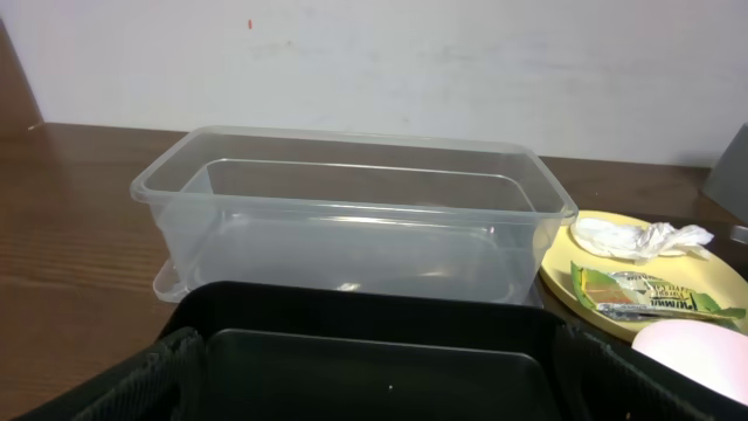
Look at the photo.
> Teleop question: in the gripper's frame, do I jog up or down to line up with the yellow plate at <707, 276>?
down
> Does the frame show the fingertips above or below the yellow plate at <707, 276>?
below
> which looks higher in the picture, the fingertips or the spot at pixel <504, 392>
the fingertips
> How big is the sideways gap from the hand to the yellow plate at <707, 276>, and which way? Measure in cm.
right by 32 cm
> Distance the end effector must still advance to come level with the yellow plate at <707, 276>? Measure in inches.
approximately 9 in
